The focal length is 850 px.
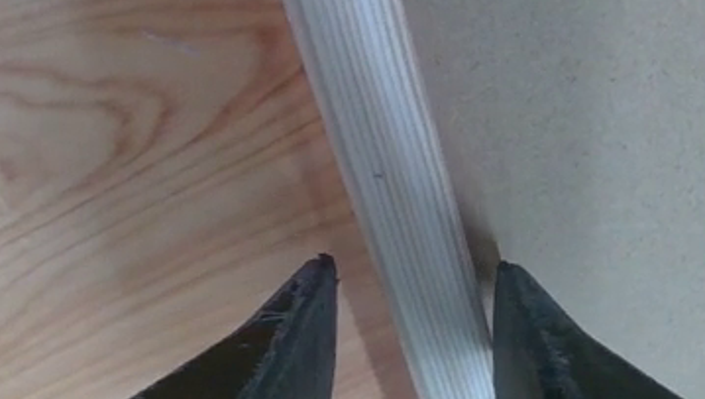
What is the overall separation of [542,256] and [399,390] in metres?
0.044

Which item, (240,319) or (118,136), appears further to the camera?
(240,319)

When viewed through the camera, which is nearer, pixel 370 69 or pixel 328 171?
pixel 370 69

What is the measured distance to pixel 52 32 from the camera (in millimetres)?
130

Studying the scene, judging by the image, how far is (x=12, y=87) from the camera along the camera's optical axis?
0.133 meters

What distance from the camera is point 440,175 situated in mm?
137

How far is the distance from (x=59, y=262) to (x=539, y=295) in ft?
0.268

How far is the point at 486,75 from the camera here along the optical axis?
0.136 metres

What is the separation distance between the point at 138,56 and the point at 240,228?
0.035 m

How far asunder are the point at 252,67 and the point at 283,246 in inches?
1.36

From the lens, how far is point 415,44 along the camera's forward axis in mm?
131

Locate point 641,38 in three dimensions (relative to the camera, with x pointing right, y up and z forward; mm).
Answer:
(48, 27, 137)

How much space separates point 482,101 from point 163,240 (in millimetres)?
60

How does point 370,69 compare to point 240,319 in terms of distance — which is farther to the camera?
point 240,319

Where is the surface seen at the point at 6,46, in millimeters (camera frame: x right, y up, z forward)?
(-51, 23, 130)

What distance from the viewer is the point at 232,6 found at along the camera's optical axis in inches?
5.20

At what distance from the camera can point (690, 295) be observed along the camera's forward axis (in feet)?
0.542

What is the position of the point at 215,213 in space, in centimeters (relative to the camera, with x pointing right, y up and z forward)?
(-2.3, -0.2, 15.0)

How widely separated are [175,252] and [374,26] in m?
0.057

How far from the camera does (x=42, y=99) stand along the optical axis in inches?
5.31

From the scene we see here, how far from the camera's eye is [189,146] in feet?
0.468
